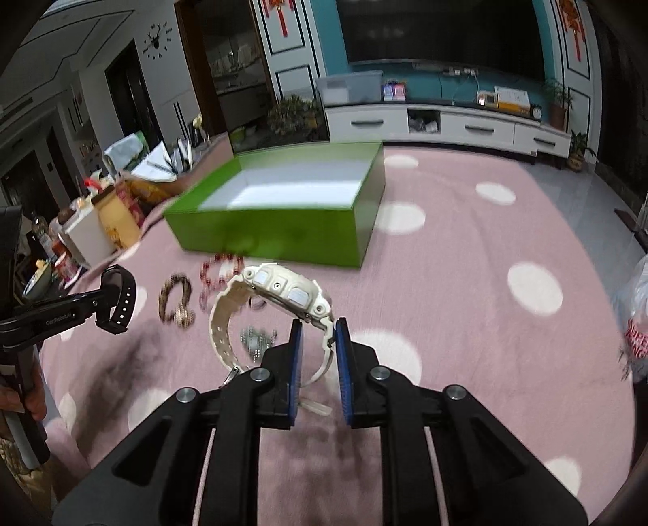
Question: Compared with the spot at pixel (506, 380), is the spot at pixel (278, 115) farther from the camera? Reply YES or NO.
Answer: YES.

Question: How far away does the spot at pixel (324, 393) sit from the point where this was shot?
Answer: Approximately 16.4 cm.

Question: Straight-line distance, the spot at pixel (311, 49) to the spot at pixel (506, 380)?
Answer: Approximately 229.0 cm.

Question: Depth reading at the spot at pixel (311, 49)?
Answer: Approximately 148.0 cm.

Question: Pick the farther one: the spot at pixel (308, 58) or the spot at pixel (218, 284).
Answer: The spot at pixel (308, 58).

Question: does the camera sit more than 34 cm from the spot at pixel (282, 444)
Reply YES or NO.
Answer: NO.

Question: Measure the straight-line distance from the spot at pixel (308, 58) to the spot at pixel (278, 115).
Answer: Approximately 58.6 cm.

